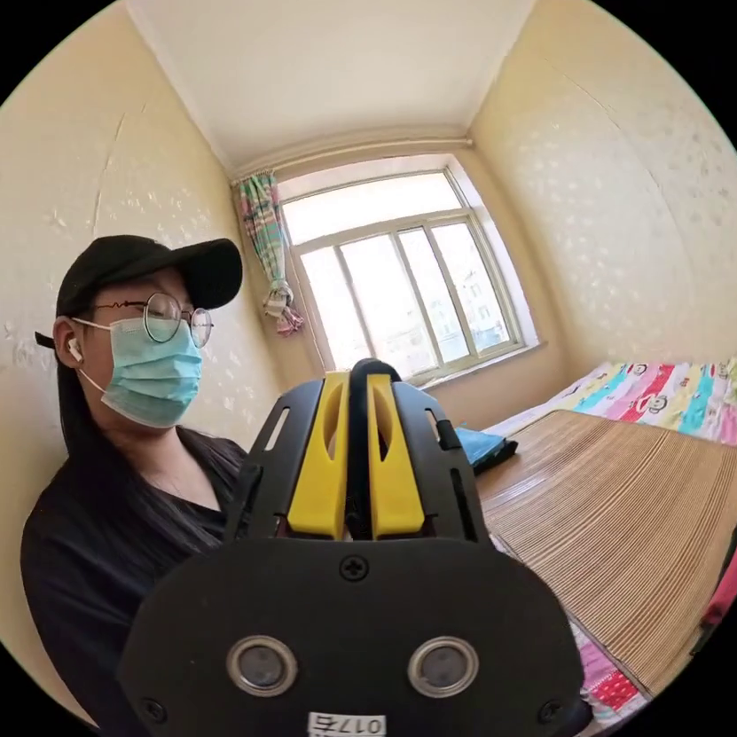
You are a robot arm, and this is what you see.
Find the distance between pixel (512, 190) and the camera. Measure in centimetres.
About 172.1 cm.
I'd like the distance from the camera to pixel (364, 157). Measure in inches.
About 69.1 in.
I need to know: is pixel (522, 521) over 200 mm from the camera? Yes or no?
Yes.
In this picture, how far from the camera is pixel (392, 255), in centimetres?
About 199.4 cm.
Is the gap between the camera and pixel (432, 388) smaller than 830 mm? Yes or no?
No.
